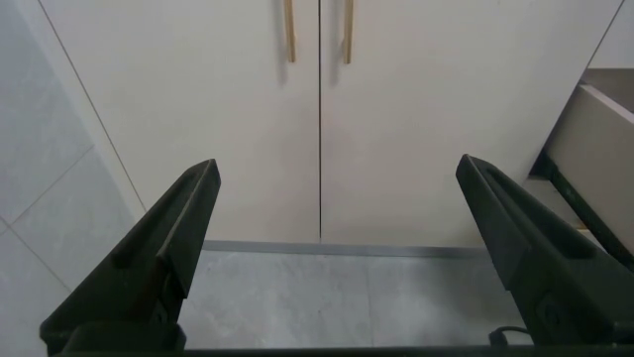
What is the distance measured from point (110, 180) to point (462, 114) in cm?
69.1

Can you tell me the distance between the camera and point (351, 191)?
655 millimetres

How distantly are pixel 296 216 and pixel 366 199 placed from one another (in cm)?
15.9

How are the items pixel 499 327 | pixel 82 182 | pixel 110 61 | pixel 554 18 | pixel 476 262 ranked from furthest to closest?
pixel 476 262
pixel 499 327
pixel 82 182
pixel 110 61
pixel 554 18

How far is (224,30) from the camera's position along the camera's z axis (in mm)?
456

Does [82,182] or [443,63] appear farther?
[82,182]

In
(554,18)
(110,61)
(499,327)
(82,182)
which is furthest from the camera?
(499,327)

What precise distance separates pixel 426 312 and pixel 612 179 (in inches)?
18.31

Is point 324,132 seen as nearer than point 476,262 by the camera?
Yes

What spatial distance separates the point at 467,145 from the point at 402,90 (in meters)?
0.164

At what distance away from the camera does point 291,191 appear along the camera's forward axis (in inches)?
26.11

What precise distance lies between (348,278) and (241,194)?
35.8 cm

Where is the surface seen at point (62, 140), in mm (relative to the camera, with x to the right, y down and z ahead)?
(-432, -82, 536)

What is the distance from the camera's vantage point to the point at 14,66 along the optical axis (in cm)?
45.0

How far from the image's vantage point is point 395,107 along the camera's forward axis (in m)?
0.524

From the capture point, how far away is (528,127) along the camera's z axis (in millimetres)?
530

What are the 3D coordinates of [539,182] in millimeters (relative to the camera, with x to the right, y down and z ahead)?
(426, -9, 587)

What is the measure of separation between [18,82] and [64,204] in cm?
20.6

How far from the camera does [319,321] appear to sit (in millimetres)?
737

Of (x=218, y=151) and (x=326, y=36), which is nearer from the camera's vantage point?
(x=326, y=36)

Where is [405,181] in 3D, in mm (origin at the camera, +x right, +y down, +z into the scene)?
(181, -11, 628)

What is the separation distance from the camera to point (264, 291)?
31.39 inches

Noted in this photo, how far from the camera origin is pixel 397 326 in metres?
0.721
